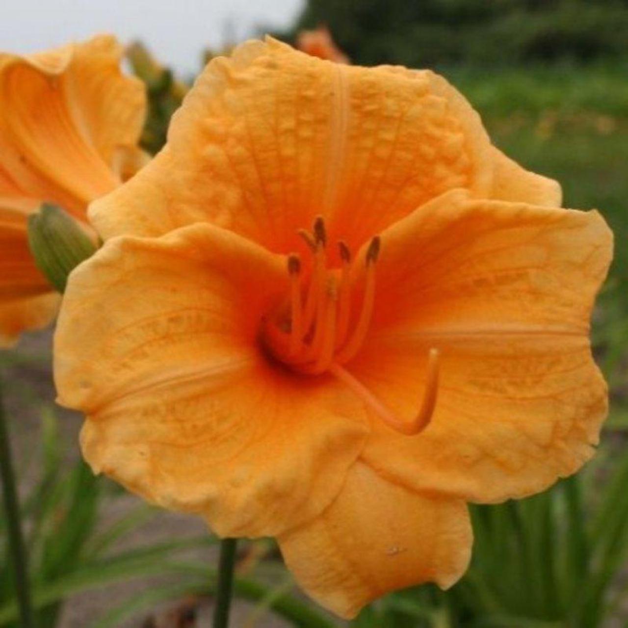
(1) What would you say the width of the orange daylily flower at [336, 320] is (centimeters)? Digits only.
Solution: 10.9
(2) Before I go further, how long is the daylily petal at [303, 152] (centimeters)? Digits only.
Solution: 8.1
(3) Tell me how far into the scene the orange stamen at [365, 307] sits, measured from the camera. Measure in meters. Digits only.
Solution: 0.364
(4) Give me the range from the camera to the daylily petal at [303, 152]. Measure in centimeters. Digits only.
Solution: 36.9
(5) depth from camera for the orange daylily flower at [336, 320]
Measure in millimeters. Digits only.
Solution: 365
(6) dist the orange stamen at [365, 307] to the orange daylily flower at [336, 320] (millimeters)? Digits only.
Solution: 6
